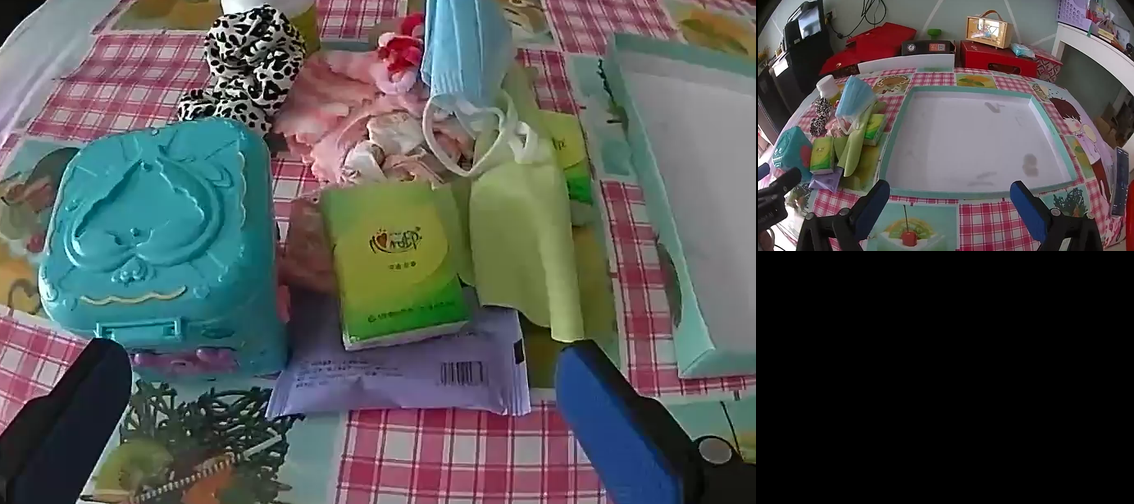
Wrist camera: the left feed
The nearer to the camera, of the green tissue pack at 396,263 and the blue pleated face mask at 461,30, is the green tissue pack.
Of the leopard-print scrunchie at 252,62 and the green cloth at 523,227, the one nearer the lens is the green cloth.
In reality, the green tissue pack at 396,263 is 49 mm wide.
